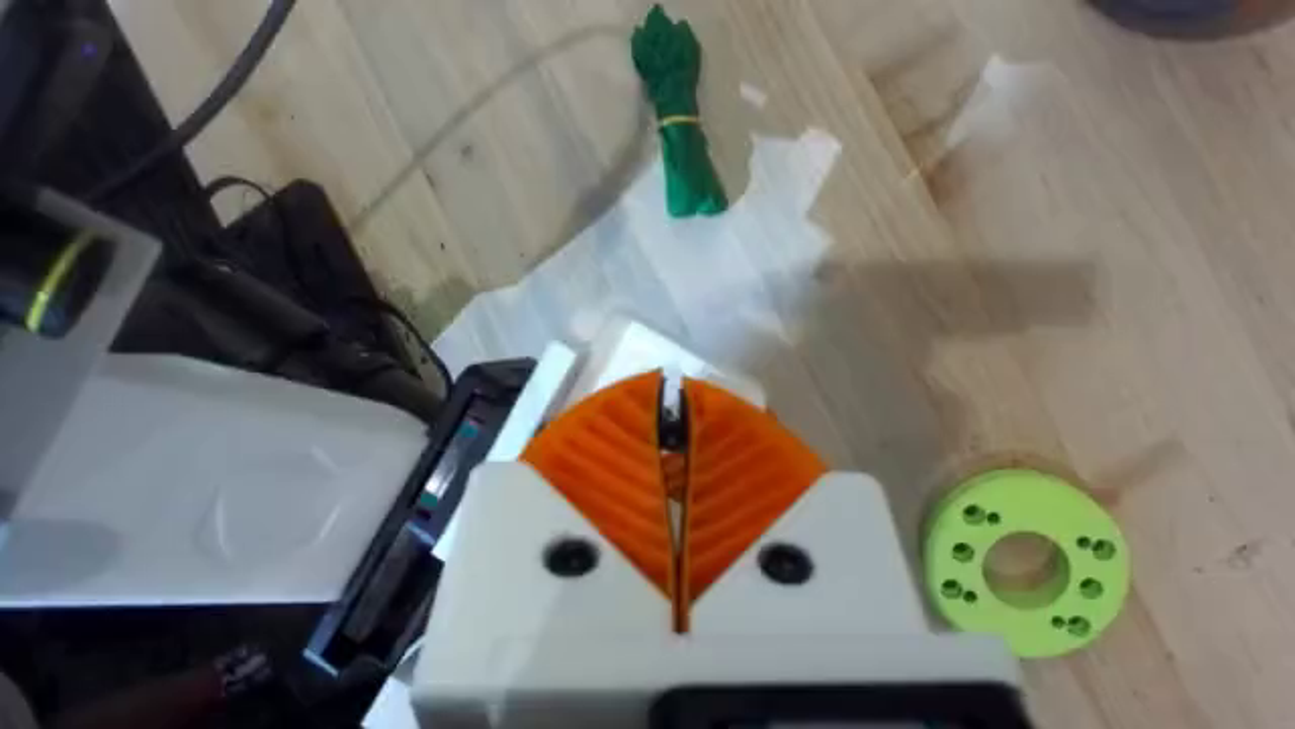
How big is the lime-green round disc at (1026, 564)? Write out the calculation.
Physical span ≈ 9.0 cm
Endpoints: (1026, 470), (1026, 657)
Apparent span = 657 − 470 = 187 px
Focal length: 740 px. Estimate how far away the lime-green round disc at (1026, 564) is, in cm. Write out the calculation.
Distance from the camera = focal length × physical span ÷ apparent span = 740 × 9.0 ÷ 187 = 35.6 cm
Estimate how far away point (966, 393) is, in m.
0.36
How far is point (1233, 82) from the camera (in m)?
0.33
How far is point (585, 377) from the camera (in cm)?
21.0
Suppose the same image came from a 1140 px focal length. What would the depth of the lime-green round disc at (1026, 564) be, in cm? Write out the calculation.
Distance from the camera = focal length × physical span ÷ apparent span = 1140 × 9.0 ÷ 187 = 54.9 cm
